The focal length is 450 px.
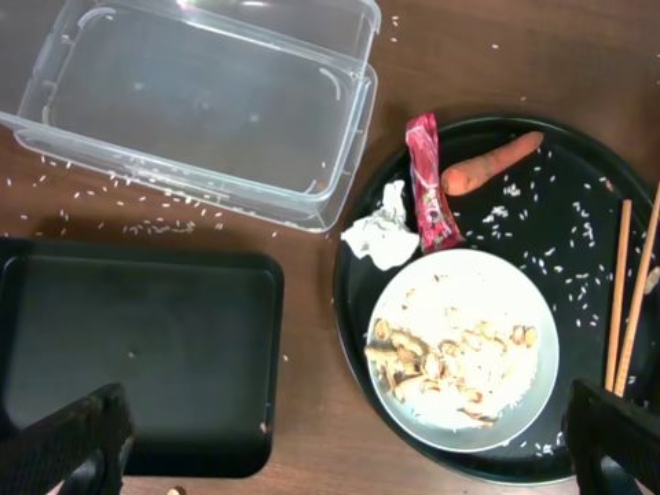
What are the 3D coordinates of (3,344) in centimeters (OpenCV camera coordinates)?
(-29.1, 8.7, 40.9)

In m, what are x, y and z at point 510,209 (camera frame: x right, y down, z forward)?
(0.189, -0.039, 0.456)

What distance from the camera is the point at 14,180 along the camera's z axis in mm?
435

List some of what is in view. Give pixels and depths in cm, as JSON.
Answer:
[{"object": "shallow black tray", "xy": [117, 343], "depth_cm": 41.5}]

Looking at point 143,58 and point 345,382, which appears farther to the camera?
point 143,58

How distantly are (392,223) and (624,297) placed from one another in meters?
0.26

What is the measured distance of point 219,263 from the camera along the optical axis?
42.9cm

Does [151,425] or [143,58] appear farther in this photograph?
[143,58]

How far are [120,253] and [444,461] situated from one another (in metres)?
0.35

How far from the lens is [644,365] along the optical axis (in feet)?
1.44

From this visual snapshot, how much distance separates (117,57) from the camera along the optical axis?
459mm

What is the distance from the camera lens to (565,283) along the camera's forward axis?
1.467 feet

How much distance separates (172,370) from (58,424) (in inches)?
14.24

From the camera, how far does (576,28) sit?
502 mm

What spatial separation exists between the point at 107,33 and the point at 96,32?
11 mm

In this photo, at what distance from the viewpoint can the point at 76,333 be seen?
16.32 inches

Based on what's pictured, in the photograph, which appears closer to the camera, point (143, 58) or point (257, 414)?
point (257, 414)

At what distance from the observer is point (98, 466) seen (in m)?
0.09
